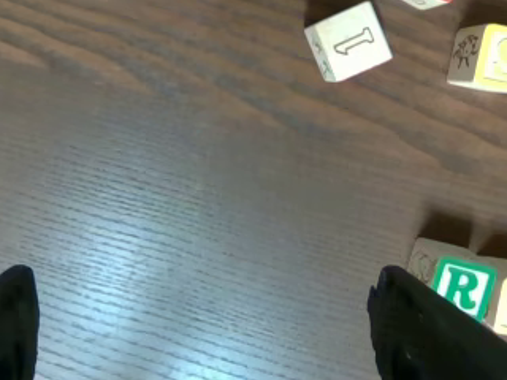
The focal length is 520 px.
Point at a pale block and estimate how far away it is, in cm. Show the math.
Location: (346, 37)
Edges: (316, 57), (380, 30)
Size in pixels = sqrt((380 - 316)^2 + (57 - 30)^2) = 69 px
Real size: about 3.2 cm
Depth = focal length * real size / size in pixels = 520 * 3.2 / 69 = 24.1 cm
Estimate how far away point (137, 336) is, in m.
0.29
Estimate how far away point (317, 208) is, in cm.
28.3
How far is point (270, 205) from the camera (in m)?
0.28
